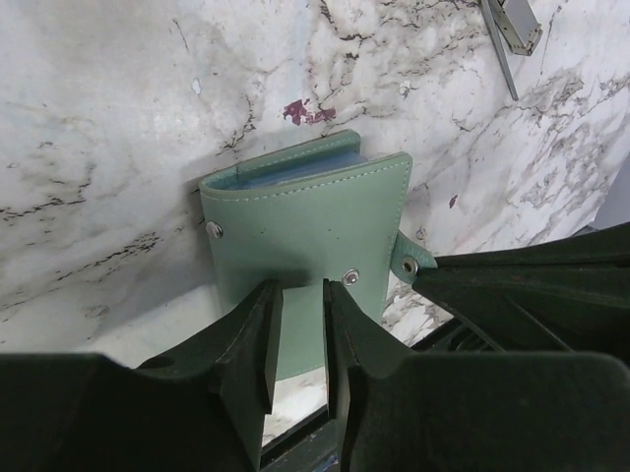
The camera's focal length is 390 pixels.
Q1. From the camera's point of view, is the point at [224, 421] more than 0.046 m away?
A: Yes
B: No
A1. A

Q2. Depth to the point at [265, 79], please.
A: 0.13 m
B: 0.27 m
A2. A

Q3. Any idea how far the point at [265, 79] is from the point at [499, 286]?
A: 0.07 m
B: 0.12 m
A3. B

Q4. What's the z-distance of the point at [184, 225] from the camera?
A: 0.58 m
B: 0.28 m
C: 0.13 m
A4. C

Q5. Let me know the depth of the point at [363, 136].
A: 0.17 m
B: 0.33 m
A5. A

